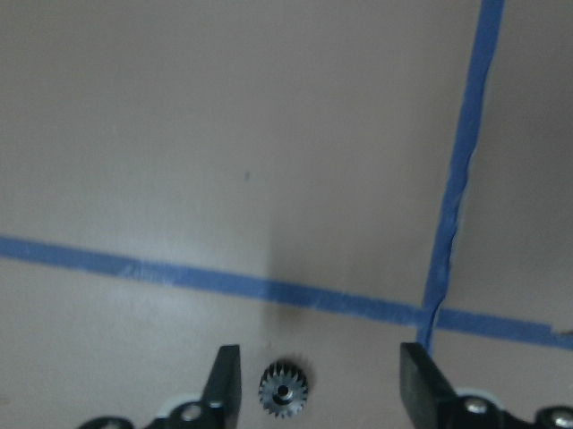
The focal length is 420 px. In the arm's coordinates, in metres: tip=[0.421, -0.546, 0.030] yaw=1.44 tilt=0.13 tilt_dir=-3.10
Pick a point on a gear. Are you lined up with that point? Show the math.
Gear: at (283, 388)
Spot straight below the gripper: (316, 341)
Offset right in the image ≈ -0.015 m
Offset up in the image ≈ -0.020 m
Image right, in the arm's axes = (cos(yaw), sin(yaw)) = (cos(1.44), sin(1.44)) = (0.130, 0.991)
Image up, in the arm's axes = (-sin(yaw), cos(yaw)) = (-0.991, 0.130)
Move = offset right * image right + offset up * image up = -0.015 * (0.130, 0.991) + (-0.020) * (-0.991, 0.130) = (0.018, -0.017) m
Goal = tip + move = (0.421, -0.546) + (0.018, -0.017) = (0.439, -0.563) m
Distance to move = sqrt(0.018^2 + (-0.017)^2) = 0.025 m
Lined up (within 0.02 m)? 0.025 >= 0.02, so no
